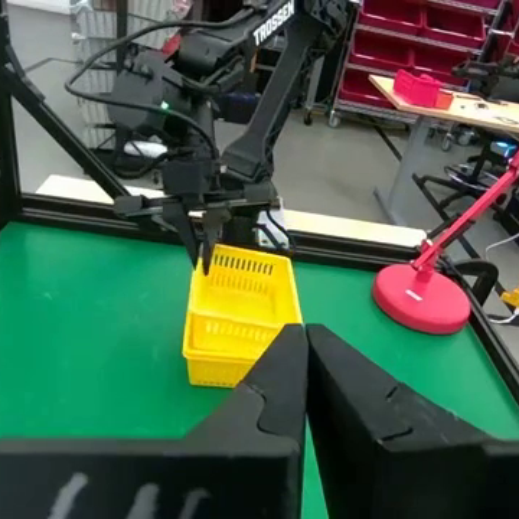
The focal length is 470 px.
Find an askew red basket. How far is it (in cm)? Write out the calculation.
Position in the image: (417, 88)
Opposite edges: (393, 84), (451, 96)
Apparent span = √((451 - 393)² + (96 - 84)²) = 59 px
True span ≈ 30.8 cm
Depth = focal length × true span / apparent span = 470 × 30.8 / 59 = 245.4 cm
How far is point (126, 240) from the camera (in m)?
0.71
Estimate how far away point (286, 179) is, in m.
3.01
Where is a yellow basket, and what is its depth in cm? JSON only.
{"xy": [244, 303], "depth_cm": 60.5}
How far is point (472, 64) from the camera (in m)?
2.79
